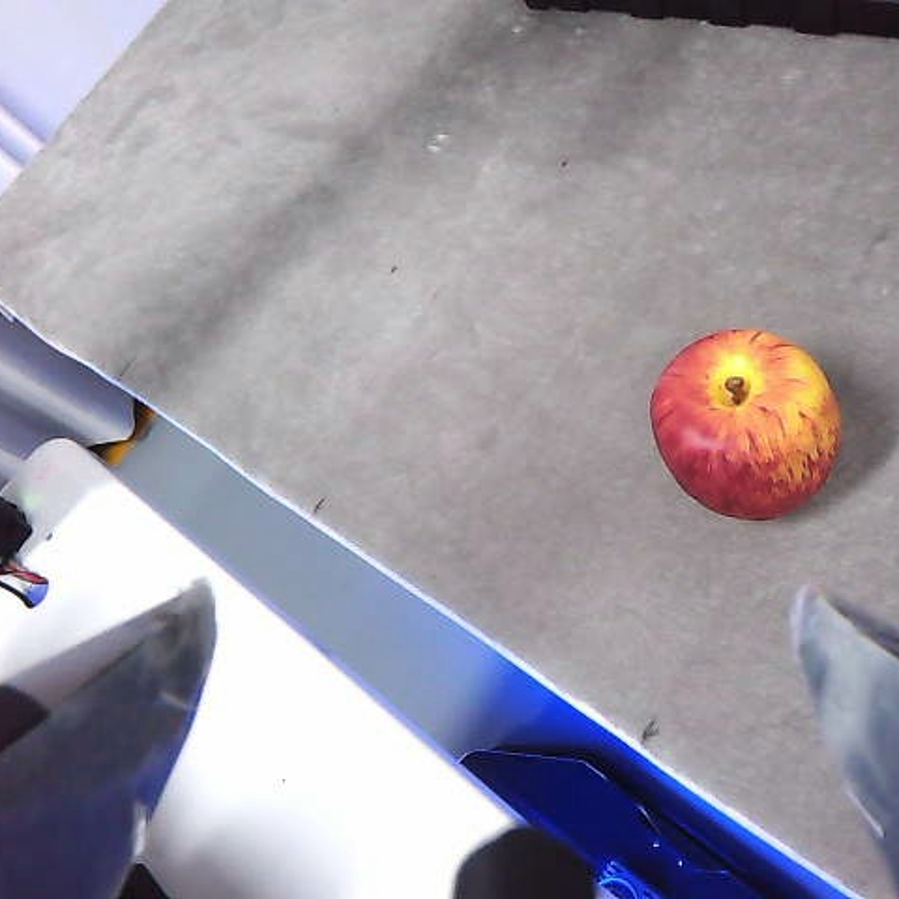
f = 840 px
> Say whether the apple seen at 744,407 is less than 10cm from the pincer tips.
No.
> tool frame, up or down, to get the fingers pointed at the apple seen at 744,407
Down.
